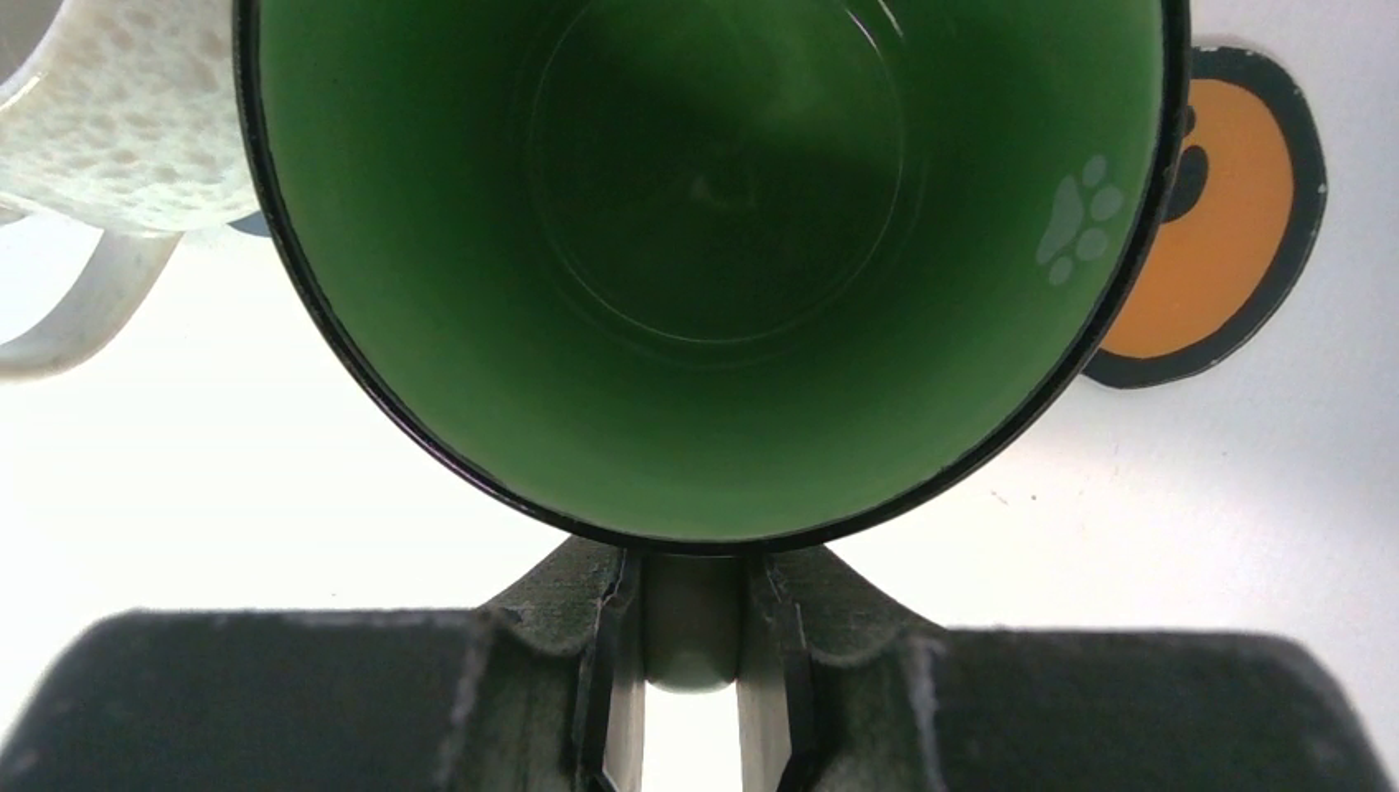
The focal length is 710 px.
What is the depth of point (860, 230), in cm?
13.4
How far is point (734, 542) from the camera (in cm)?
9.0
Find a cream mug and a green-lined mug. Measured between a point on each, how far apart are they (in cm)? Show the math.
Cream mug: pixel (124, 157), depth ~ 12.8 cm
Green-lined mug: pixel (711, 246), depth ~ 13.7 cm
Offset across the image ~ 10.8 cm
Depth offset = 13.7 - 12.8 = 0.9 cm
Straight-line distance = sqrt(offset across the image**2 + depth offset**2) = sqrt(10.8**2 + 0.9**2) = 10.8 cm
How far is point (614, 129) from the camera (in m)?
0.13
